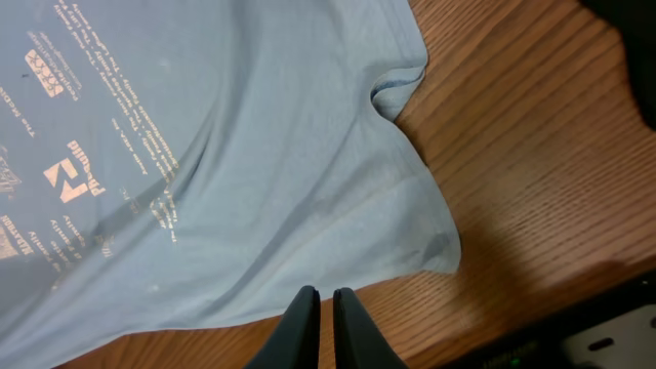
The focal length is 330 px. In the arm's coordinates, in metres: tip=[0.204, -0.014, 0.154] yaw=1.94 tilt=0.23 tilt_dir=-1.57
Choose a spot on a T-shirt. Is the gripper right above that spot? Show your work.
T-shirt: at (217, 182)
Spot straight below the gripper: (374, 156)
Gap right in the image ≈ -0.133 m
Gap up in the image ≈ -0.033 m
Image right, in the arm's axes = (cos(yaw), sin(yaw)) = (cos(1.94), sin(1.94)) = (-0.361, 0.933)
Image up, in the arm's axes = (-sin(yaw), cos(yaw)) = (-0.933, -0.361)
Move = gap right × image right + gap up × image up = -0.133 × (-0.361, 0.933) + (-0.033) × (-0.933, -0.361) = (0.079, -0.112) m
Target = tip + move = (0.204, -0.014) + (0.079, -0.112) = (0.283, -0.126) m
Length of the move = √(0.079² + (-0.112)²) = 0.137 m
Lined up (within 0.02 m)? 0.137 ≥ 0.02, so no
